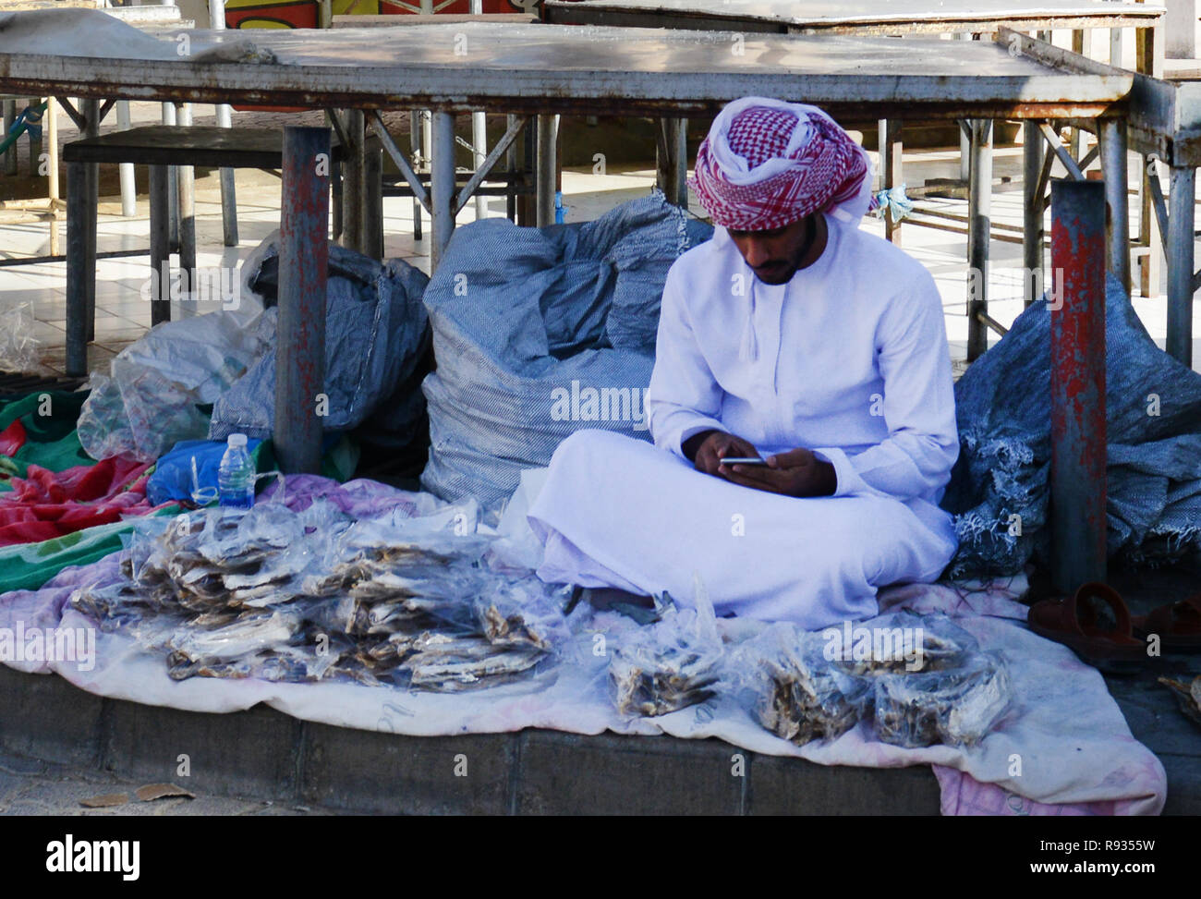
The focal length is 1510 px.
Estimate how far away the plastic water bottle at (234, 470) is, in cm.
368.8
